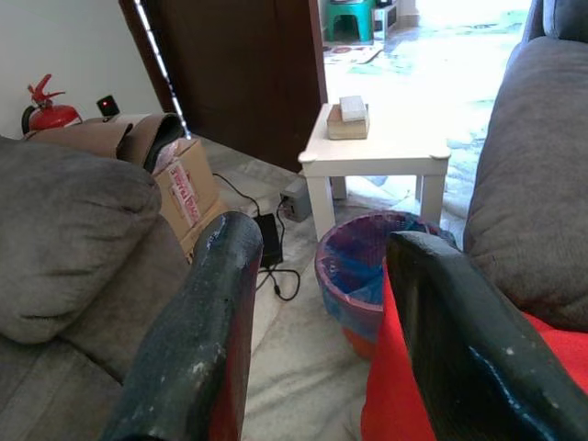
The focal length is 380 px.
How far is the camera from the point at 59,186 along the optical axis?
0.524m

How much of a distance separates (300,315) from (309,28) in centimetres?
81.4

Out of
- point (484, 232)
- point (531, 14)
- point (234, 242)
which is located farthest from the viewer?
point (531, 14)

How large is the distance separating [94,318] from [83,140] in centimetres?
40.0

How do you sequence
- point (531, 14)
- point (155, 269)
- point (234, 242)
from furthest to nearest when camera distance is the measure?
point (531, 14)
point (155, 269)
point (234, 242)

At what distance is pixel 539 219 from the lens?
0.348 meters

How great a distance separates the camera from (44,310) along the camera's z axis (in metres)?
0.461

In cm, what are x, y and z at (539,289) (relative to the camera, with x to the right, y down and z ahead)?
(21.6, 6.3, 32.5)

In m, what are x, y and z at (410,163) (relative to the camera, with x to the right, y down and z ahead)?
(0.263, -0.127, 0.855)

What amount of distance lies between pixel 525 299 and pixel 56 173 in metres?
0.624

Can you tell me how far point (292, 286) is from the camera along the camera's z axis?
3.528 ft

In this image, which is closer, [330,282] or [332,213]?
[330,282]

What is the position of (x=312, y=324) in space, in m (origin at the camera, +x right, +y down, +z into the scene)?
(0.043, 0.276, 0.968)

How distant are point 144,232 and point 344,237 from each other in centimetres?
43.2

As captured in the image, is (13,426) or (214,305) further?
(13,426)

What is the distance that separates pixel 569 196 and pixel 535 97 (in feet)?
0.858

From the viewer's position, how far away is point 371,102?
1083 millimetres

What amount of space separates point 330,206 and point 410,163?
0.259 metres

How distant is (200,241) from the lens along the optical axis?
89 mm

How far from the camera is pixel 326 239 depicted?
31.85 inches

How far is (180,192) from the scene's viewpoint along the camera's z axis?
0.911 m

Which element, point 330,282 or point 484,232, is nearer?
point 484,232

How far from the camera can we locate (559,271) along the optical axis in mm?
319
